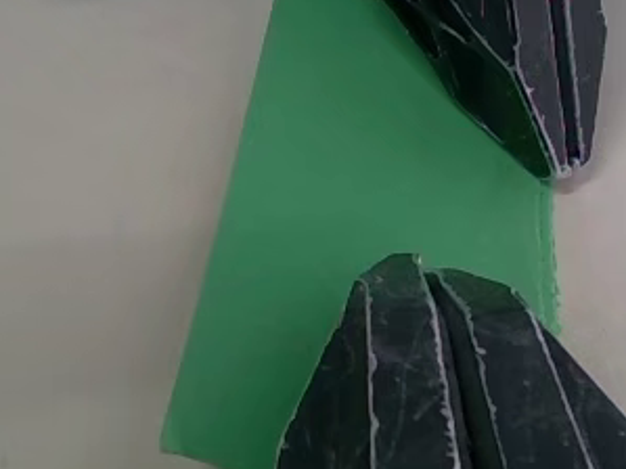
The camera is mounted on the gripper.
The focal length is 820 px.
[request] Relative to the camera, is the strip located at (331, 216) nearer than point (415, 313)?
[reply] no
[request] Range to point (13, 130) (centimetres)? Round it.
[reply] about 13 cm
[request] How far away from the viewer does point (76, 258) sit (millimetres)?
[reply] about 116 mm
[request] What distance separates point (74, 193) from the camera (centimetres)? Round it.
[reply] about 12 cm
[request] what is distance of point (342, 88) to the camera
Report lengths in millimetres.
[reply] about 120 mm
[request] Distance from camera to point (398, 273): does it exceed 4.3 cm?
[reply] yes
